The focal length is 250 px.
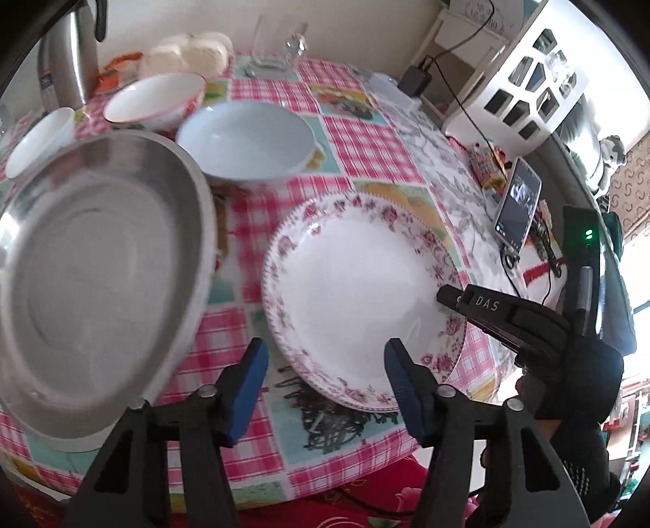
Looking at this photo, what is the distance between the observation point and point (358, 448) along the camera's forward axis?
0.15 meters

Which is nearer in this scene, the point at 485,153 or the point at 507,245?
the point at 507,245

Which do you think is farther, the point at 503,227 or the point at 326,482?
the point at 503,227

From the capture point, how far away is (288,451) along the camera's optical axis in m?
0.14

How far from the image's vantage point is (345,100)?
330 millimetres

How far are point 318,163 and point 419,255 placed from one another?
0.14 m

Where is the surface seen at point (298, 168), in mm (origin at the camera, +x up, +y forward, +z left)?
(80, 167, 18)

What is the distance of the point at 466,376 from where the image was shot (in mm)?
209

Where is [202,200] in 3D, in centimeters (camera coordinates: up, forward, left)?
(4.7, 13.1, 7.3)

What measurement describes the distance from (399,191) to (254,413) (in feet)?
0.88

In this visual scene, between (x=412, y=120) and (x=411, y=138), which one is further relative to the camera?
(x=412, y=120)

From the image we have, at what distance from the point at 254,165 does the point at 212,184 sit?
0.05 metres

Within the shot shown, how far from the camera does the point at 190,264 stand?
12.9 cm

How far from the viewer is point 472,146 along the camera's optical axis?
430 millimetres

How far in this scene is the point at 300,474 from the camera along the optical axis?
0.13 meters

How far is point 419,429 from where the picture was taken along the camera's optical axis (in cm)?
6.5

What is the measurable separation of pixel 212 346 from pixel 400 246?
0.18 metres

